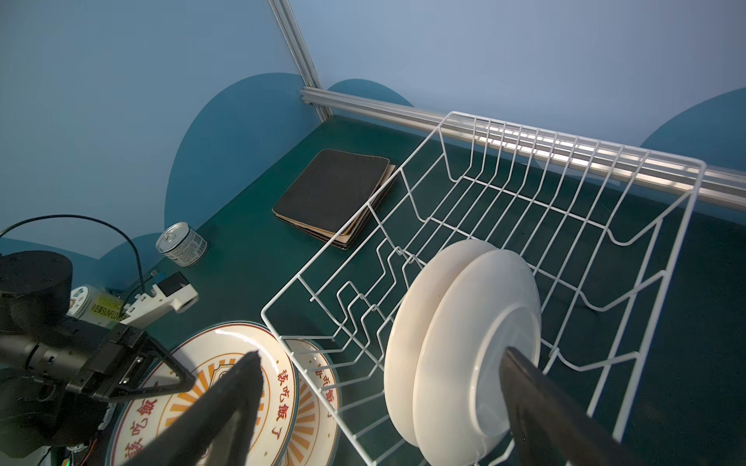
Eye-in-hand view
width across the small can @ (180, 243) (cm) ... 9.6
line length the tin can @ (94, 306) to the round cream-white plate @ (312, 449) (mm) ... 504
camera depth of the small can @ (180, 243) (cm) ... 56.3
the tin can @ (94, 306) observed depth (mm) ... 497
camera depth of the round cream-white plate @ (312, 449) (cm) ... 31.1
